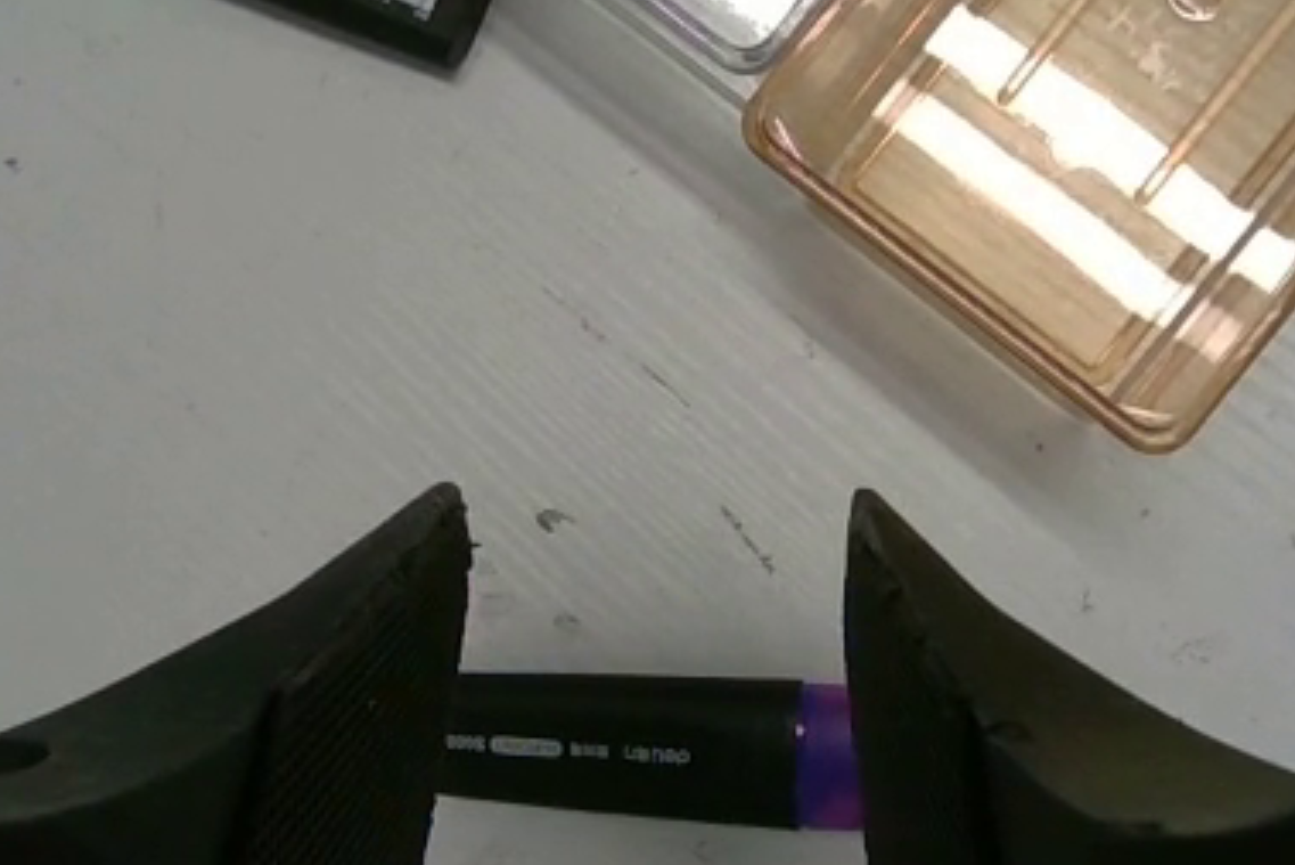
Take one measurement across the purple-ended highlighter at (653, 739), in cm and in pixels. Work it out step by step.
Actual span ≈ 2.6 cm
Endpoints: (649, 815), (658, 679)
Apparent span = √((658 - 649)² + (815 - 679)²) = 136 px
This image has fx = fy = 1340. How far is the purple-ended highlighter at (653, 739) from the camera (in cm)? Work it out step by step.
Depth = focal length · actual span / apparent span = 1340 · 2.6 / 136 = 25.6 cm
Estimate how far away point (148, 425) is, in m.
0.28
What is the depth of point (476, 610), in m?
0.27
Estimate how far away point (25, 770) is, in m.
0.07
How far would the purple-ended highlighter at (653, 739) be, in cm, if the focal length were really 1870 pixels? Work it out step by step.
Depth = focal length · actual span / apparent span = 1870 · 2.6 / 136 = 35.8 cm
